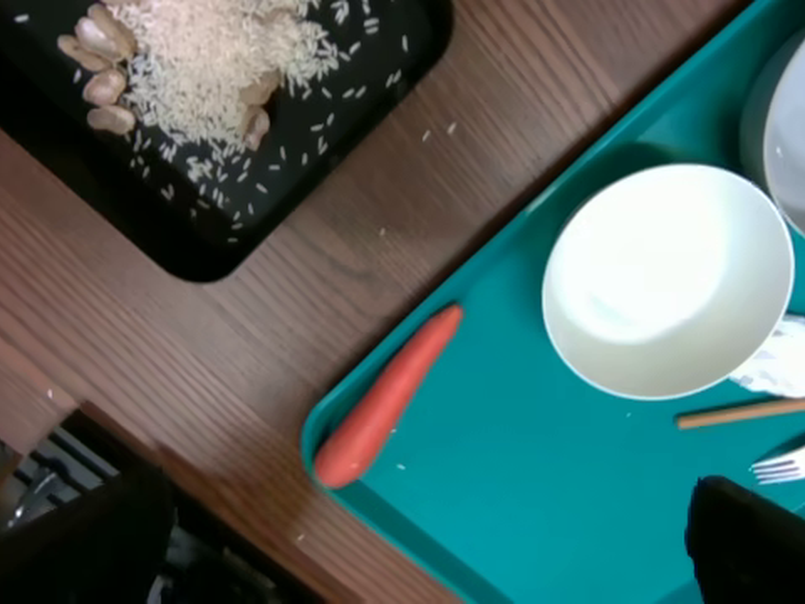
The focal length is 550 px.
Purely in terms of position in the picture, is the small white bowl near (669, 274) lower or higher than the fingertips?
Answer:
higher
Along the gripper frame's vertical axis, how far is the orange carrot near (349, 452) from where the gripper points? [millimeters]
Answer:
144 millimeters down
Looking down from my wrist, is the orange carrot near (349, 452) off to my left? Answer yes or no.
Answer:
yes
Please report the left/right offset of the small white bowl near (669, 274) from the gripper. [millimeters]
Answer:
131 millimeters to the right
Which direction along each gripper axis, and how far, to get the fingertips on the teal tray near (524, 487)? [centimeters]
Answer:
6.1 centimeters to the right, 19.5 centimeters down, 19.9 centimeters forward
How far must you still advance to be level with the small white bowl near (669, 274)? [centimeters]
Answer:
roughly 20.5 centimeters
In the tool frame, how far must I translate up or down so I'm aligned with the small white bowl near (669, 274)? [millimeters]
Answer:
45 millimeters down
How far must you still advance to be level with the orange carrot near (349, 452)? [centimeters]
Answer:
roughly 17.5 centimeters
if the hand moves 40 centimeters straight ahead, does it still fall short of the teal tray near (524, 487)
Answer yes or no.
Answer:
no
